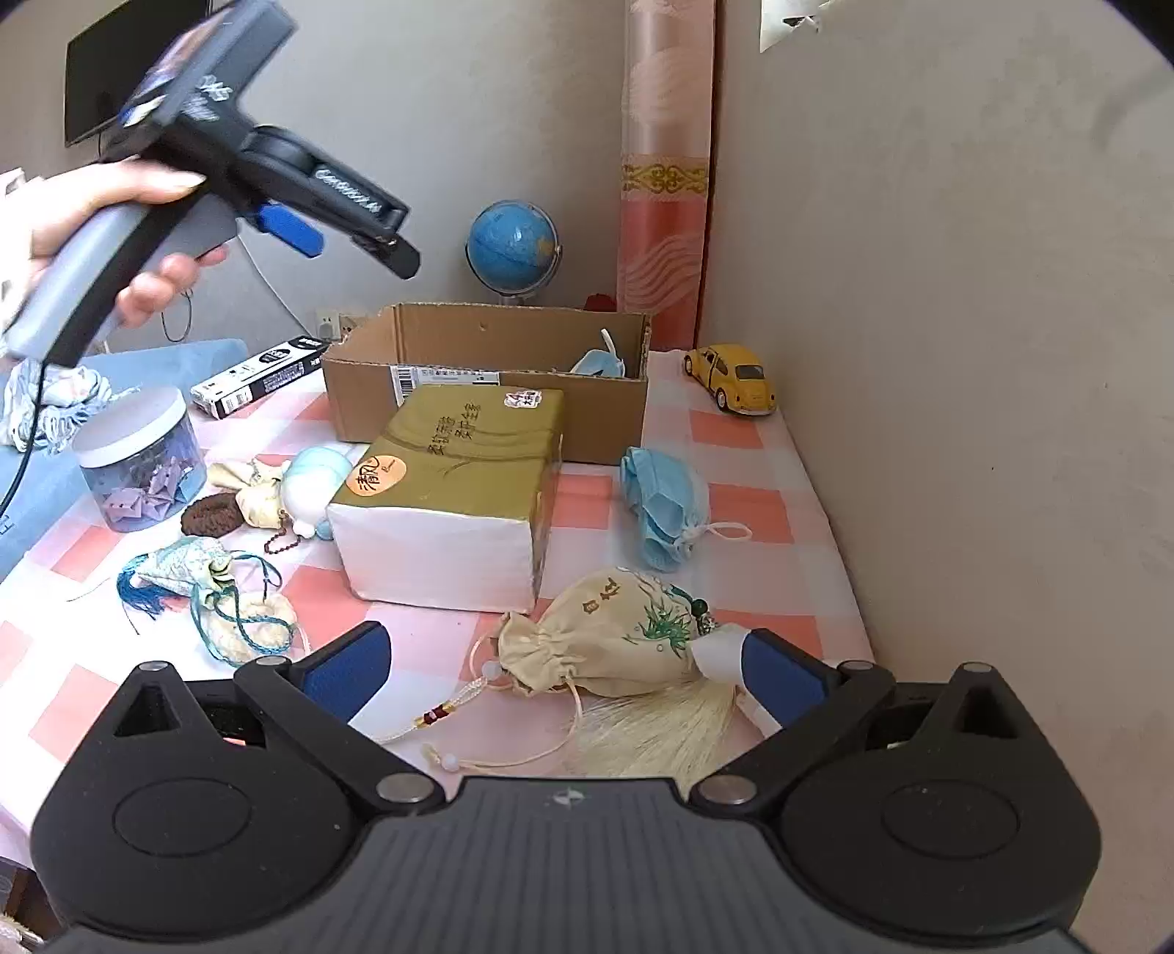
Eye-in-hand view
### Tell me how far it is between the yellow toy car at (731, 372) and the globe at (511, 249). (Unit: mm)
They're about 804 mm apart.

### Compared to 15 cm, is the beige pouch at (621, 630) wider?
no

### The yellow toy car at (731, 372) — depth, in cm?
Somewhere near 43.1 cm.

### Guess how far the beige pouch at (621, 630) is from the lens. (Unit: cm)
It's about 21.5 cm away.

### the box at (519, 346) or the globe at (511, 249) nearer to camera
The box sits closer.

